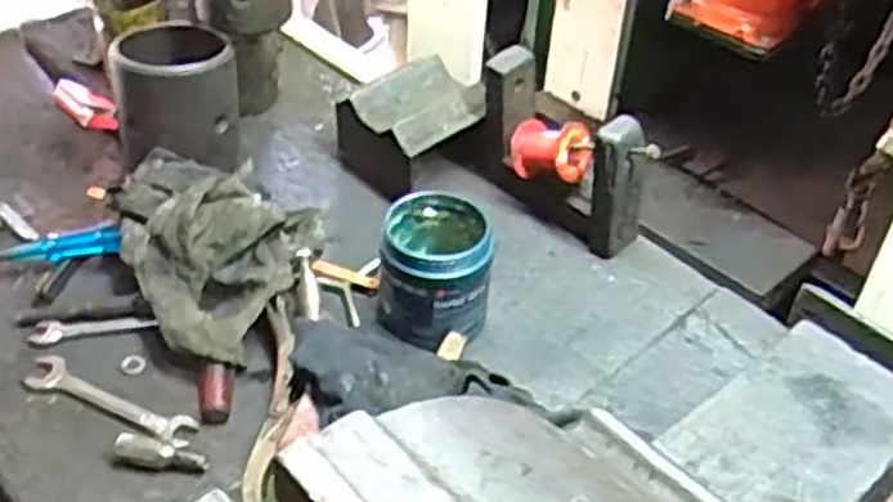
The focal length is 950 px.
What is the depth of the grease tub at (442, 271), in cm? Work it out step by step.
Edge pixels: (432, 190), (432, 351)
Physical size across the view ≈ 13.3 cm
Size in the image = 351 - 190 = 161 px
Distance from the camera = focal length × physical size / size in the image = 950 × 13.3 / 161 = 78.5 cm
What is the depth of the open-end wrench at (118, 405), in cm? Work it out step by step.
Edge pixels: (37, 366), (199, 430)
Physical size across the view ≈ 13.5 cm
Size in the image = √((199 - 37)² + (430 - 366)²) = 174 px
Distance from the camera = focal length × physical size / size in the image = 950 × 13.5 / 174 = 73.7 cm
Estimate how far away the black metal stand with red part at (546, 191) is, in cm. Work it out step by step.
Edge pixels: (503, 50), (615, 255)
Physical size across the view ≈ 21.6 cm
Size in the image = √((615 - 503)² + (255 - 50)²) = 234 px
Distance from the camera = focal length × physical size / size in the image = 950 × 21.6 / 234 = 87.7 cm
